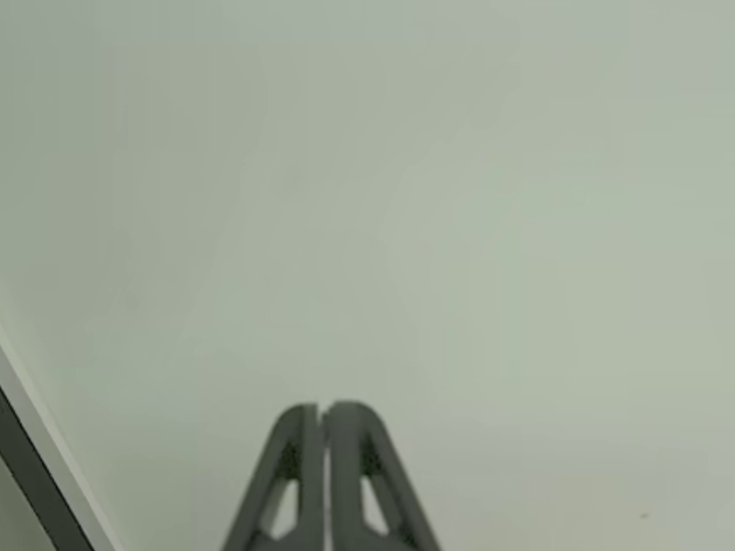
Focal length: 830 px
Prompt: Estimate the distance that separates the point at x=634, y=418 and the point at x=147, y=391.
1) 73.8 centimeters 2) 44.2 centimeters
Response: 2) 44.2 centimeters

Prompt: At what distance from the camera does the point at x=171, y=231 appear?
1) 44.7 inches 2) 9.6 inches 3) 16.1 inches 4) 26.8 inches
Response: 4) 26.8 inches

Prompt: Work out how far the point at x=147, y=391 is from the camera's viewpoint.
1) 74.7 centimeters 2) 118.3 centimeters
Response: 1) 74.7 centimeters

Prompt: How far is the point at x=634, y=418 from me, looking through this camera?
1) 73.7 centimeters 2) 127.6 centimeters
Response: 1) 73.7 centimeters

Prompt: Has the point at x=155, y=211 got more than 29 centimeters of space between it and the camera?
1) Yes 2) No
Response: 1) Yes

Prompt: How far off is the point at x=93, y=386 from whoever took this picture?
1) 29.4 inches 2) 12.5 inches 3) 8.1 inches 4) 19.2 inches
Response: 1) 29.4 inches

